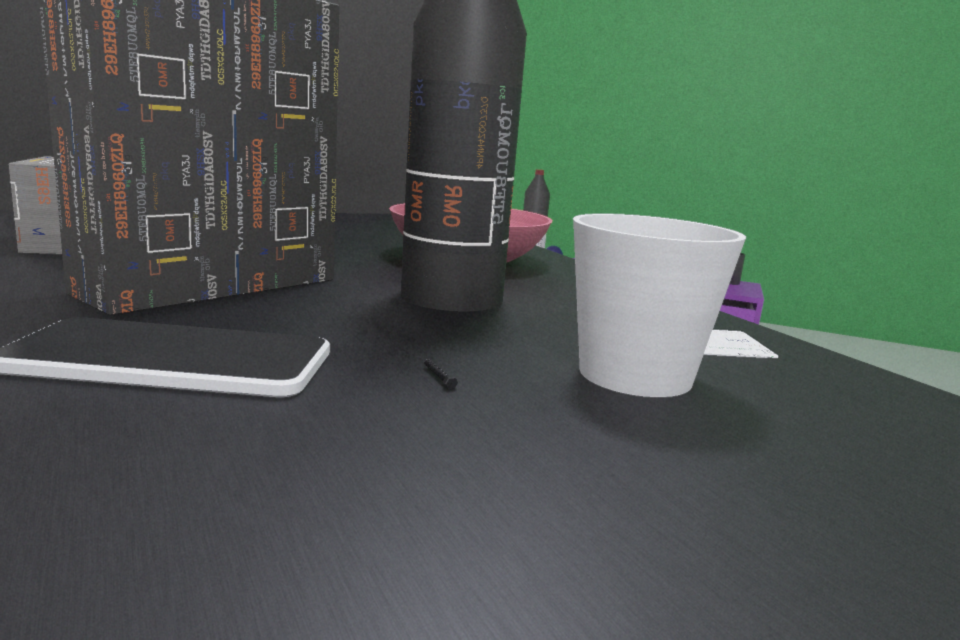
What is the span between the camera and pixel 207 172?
0.435 meters

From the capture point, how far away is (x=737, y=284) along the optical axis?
2.292 metres

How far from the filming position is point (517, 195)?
12.856ft

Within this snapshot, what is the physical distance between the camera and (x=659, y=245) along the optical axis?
0.317 metres

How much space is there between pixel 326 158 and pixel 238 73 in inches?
3.46

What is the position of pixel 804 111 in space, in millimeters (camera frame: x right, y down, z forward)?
(1576, -1013, 3357)

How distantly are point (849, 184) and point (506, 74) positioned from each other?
11.358 feet

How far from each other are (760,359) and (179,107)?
0.383m

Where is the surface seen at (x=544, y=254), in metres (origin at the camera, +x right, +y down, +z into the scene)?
(0.067, -0.068, 0.717)

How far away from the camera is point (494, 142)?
1.485 ft

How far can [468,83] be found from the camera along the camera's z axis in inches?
17.18

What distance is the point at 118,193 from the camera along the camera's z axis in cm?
39.6

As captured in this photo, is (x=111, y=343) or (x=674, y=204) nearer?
(x=111, y=343)

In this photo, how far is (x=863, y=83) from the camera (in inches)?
127.97

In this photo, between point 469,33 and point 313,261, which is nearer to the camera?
point 469,33

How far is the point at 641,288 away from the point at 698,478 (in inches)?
3.80

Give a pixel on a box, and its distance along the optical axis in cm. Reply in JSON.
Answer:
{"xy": [192, 146], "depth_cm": 42.3}

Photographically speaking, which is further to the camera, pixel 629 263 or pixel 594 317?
pixel 594 317
